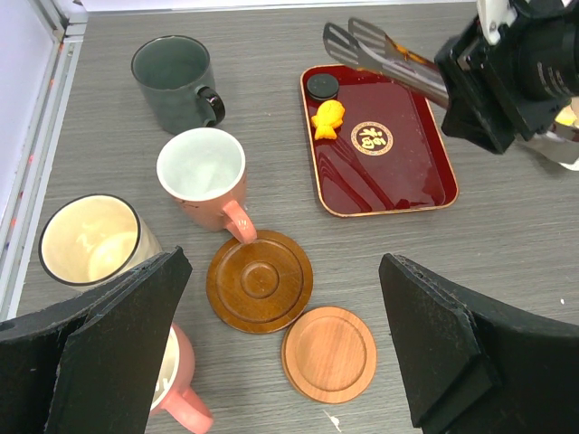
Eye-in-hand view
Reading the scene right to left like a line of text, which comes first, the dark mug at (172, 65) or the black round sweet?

The black round sweet

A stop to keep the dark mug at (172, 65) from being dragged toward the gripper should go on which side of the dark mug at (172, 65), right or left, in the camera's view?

Right

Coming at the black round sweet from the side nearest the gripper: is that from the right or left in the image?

Left

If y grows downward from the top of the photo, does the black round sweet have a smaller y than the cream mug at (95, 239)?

Yes

